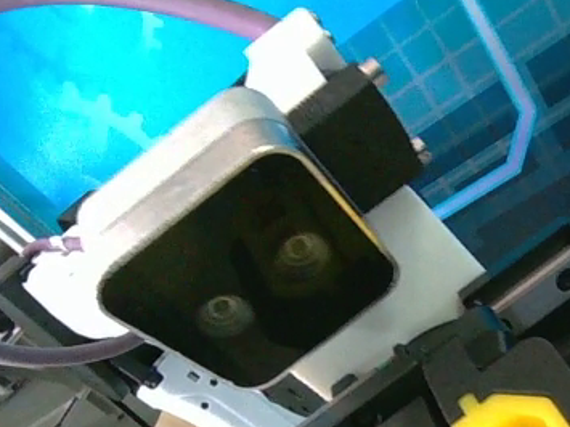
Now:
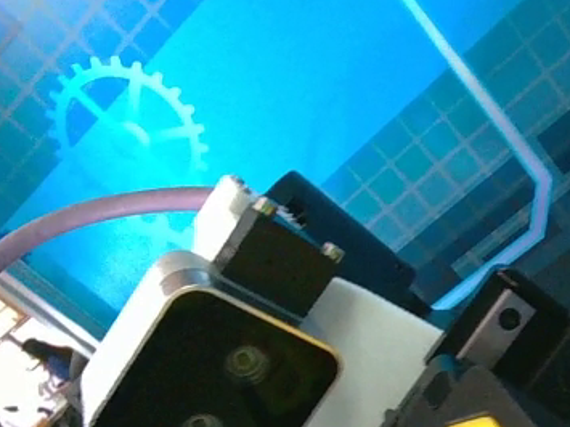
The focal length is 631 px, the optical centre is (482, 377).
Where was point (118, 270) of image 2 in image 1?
[50, 151]
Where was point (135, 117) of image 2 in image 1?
out of view
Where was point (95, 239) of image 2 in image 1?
[25, 113]
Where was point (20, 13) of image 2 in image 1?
out of view
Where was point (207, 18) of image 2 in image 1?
out of view
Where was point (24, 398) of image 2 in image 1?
out of view
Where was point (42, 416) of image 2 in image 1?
out of view
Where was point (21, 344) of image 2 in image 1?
out of view
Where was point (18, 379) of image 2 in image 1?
out of view
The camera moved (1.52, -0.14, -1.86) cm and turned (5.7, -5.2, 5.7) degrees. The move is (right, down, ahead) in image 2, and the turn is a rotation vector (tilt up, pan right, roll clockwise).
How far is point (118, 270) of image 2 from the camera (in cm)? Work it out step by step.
Match in image 1: (50, 151)
Lens distortion: too large to triangulate
Estimated depth ≈ 72.0 cm
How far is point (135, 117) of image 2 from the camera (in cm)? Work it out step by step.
Match in image 1: out of view, so can't triangulate
Estimated depth ≈ 63.6 cm
